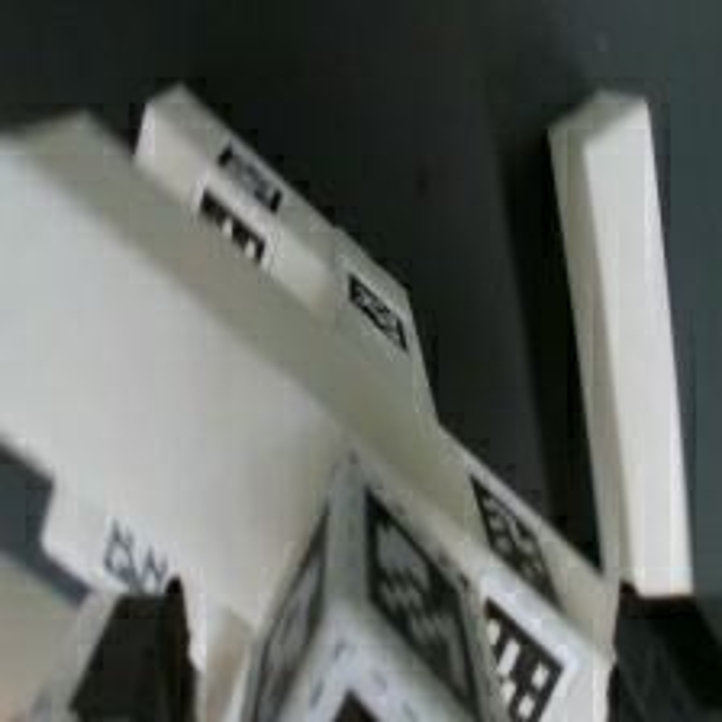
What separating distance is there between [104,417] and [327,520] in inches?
1.67

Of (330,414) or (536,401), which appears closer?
(330,414)

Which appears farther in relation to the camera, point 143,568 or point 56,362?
point 143,568

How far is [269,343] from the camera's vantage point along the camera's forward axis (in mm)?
97

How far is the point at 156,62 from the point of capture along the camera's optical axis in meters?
0.175

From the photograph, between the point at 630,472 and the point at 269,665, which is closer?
the point at 269,665

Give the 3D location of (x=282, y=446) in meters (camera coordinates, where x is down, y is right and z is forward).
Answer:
(0.009, -0.015, 0.094)

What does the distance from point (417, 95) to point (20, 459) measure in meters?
0.172

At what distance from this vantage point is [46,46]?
0.172m

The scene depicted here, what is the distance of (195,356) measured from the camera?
0.090 meters

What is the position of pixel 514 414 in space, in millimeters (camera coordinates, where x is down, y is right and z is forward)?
(13, 60, 206)

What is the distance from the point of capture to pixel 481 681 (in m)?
0.074

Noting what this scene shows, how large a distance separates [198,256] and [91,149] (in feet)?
0.081

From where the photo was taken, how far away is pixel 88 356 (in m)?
0.089

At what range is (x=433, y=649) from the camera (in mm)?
70

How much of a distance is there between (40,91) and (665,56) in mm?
219

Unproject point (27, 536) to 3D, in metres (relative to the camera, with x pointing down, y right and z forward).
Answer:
(0.041, -0.136, 0.205)

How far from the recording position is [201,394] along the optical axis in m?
0.092

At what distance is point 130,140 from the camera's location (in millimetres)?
179

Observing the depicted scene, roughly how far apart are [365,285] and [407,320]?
0.65 inches

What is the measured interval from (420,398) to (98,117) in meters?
0.127

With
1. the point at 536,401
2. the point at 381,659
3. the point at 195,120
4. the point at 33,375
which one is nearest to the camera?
the point at 381,659

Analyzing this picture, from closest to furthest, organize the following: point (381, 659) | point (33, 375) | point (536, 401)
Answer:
point (381, 659) < point (33, 375) < point (536, 401)
